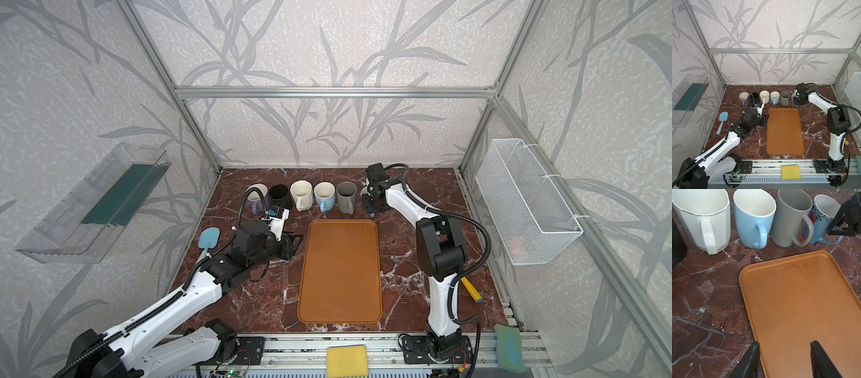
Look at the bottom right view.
- the light blue mug seen at (753, 216) lateral offset from jaws: Left by 55 millimeters
- fingertip-to-grey mug seen at (791, 216) displacement: Right by 17 millimeters, up by 65 millimeters, forward by 241 millimeters
- Camera frame vertical offset sign from the gripper's centerline for the light blue mug seen at (753, 216): Up
- tool tip to the light blue mug seen at (753, 216) along axis: 196 millimeters
